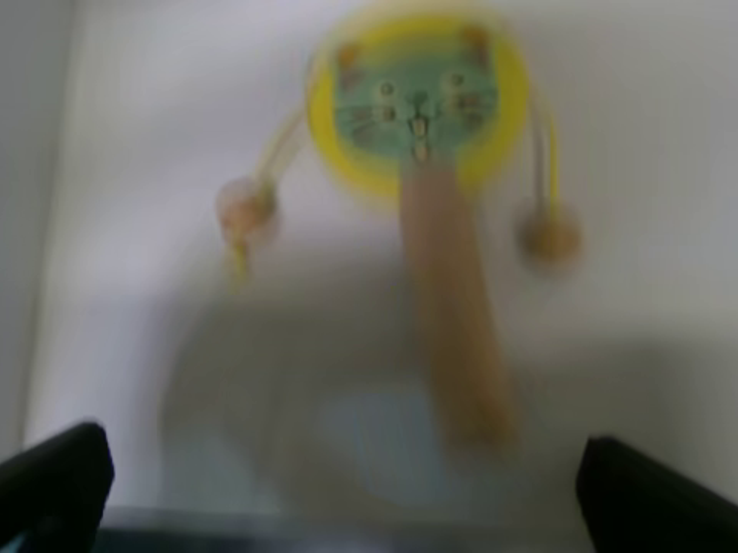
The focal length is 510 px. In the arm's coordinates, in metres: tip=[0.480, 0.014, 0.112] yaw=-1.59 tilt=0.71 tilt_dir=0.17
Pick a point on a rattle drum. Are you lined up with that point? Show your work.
Rattle drum: pixel (418, 108)
Spot straight below the gripper: (363, 428)
Offset right in the image ≈ 0.013 m
Offset up in the image ≈ 0.074 m
Image right, in the arm's axes = (cos(yaw), sin(yaw)) = (cos(-1.59), sin(-1.59)) = (-0.019, -1.000)
Image up, in the arm's axes = (-sin(yaw), cos(yaw)) = (1.000, -0.019)
Move = offset right * image right + offset up * image up = 0.013 * (-0.019, -1.000) + 0.074 * (1.000, -0.019) = (0.074, -0.014) m
Goal = tip + move = (0.480, 0.014) + (0.074, -0.014) = (0.554, 0.000) m
Distance to move = sqrt(0.074^2 + (-0.014)^2) = 0.075 m
Lined up (within 0.02 m)? 0.075 >= 0.02, so no
